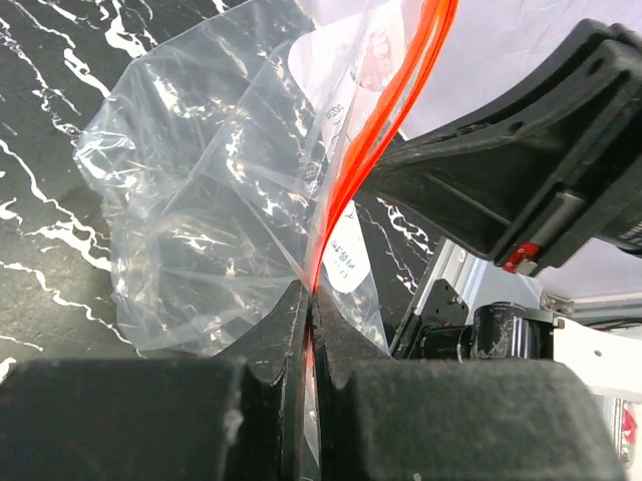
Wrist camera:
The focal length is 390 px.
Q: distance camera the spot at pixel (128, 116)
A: 33.8cm
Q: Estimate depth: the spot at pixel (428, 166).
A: 18.4cm
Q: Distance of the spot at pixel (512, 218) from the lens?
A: 18.2cm
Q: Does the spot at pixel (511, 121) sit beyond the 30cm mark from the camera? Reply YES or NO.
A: NO
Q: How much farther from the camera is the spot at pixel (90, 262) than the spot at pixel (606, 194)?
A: 14.5cm
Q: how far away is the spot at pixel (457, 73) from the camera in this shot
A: 51.4cm
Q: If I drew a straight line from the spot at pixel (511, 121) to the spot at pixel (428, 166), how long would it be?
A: 3.9cm
